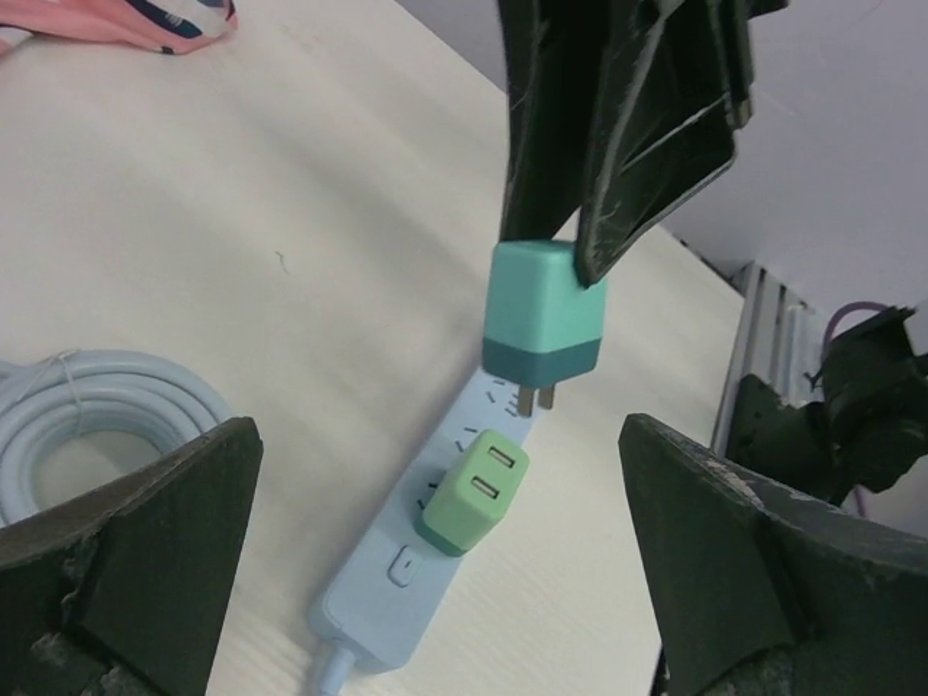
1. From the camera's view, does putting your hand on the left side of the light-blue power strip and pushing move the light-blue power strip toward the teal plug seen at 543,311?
yes
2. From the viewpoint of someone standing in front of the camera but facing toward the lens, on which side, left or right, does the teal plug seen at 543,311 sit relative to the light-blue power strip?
left
